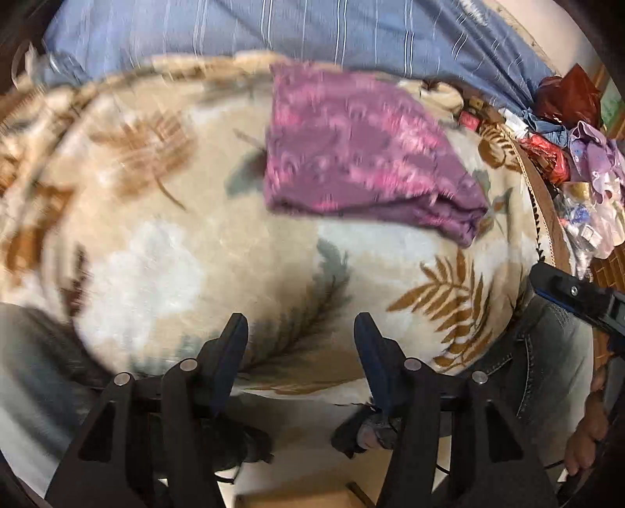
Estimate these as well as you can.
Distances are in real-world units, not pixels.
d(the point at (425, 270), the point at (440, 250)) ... 3.1 cm
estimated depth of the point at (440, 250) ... 20.6 cm
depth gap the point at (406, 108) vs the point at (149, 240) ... 5.1 cm
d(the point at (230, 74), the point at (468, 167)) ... 41.3 cm
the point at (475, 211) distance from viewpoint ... 18.8 cm
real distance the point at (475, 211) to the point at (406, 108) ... 13.4 cm
